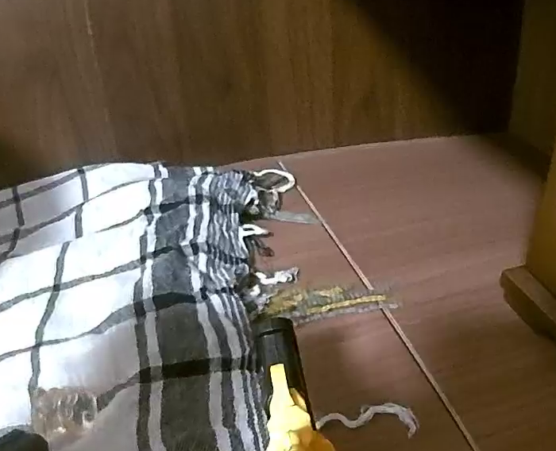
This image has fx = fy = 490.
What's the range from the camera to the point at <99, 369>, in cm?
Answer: 21.1 cm.
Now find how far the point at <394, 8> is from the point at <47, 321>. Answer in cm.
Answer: 37.1 cm.
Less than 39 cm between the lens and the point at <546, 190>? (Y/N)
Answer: Y.
